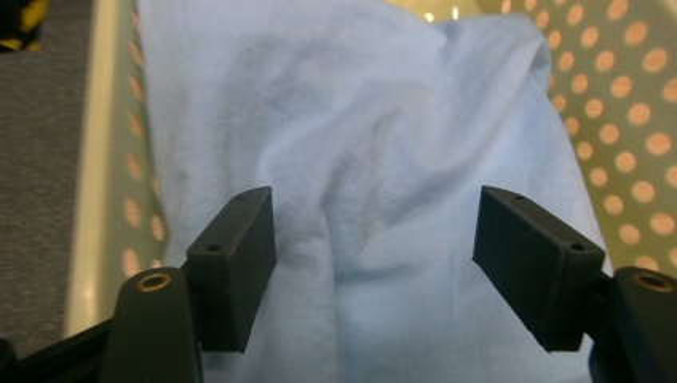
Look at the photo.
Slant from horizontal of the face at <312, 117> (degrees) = 7
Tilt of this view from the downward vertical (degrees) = 22
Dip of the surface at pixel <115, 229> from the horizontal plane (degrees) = 88
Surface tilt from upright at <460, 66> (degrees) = 73
